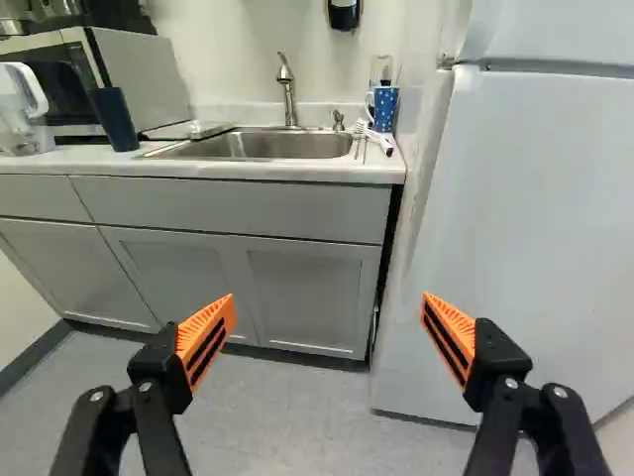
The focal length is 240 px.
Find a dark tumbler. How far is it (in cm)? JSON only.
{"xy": [115, 120], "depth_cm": 64.3}
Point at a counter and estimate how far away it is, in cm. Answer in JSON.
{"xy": [249, 171], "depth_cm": 55.7}
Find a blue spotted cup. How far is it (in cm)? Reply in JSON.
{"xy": [384, 111], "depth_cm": 82.5}
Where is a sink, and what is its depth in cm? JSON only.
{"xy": [264, 145], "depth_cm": 96.0}
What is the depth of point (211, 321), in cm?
14.5
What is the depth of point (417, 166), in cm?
40.2
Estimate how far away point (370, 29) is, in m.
0.833
